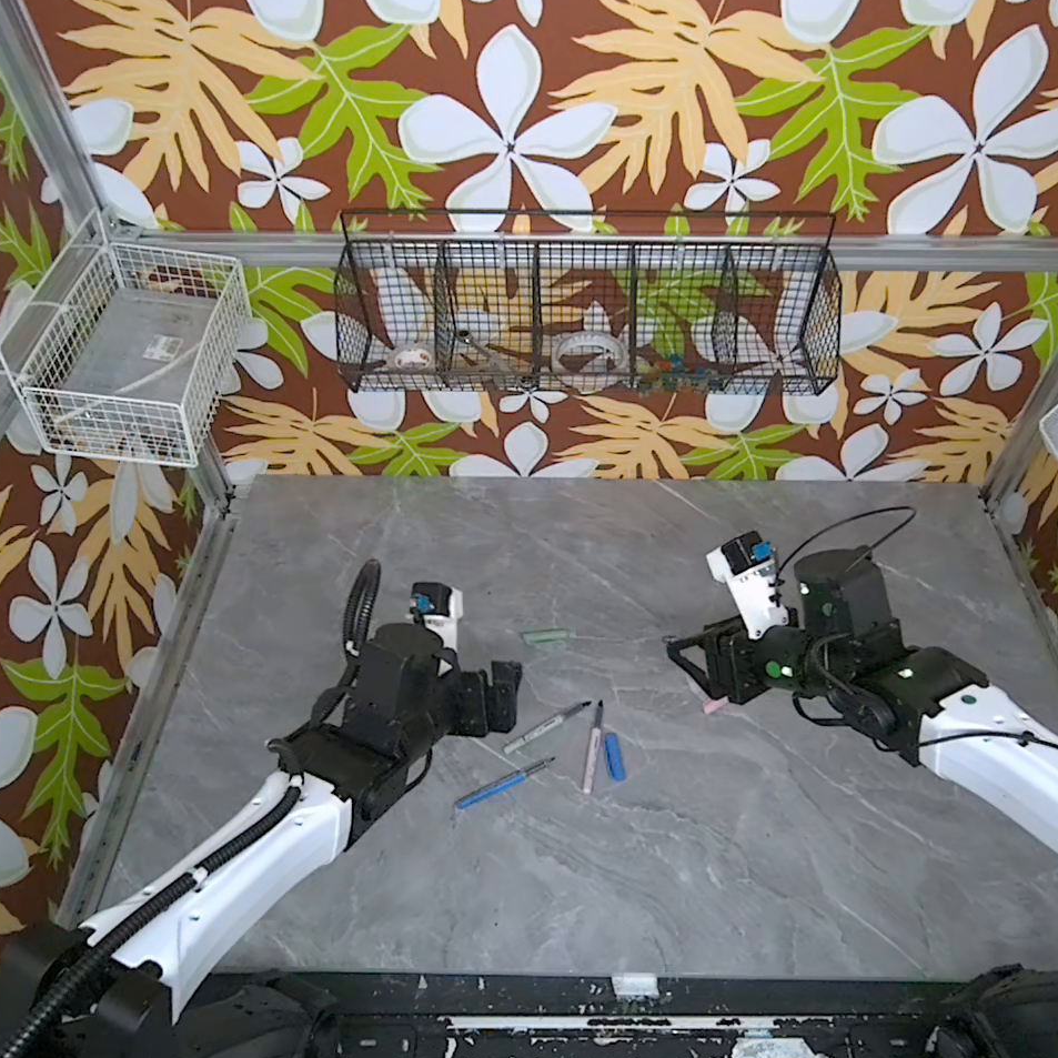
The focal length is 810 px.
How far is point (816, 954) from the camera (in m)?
0.82
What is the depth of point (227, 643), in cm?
106.3
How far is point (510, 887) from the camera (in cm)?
86.8
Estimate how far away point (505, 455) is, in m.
1.23
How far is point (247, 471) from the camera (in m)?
1.24
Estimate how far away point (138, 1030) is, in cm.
40.1
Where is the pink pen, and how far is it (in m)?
(592, 773), 0.940 m
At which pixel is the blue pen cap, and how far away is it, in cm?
(613, 745), 96.3 cm
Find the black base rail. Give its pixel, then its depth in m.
(410, 1044), 0.767 m
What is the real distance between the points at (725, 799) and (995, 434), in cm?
69.6
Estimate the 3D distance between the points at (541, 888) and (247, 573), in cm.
60.0
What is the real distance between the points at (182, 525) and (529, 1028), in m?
0.84
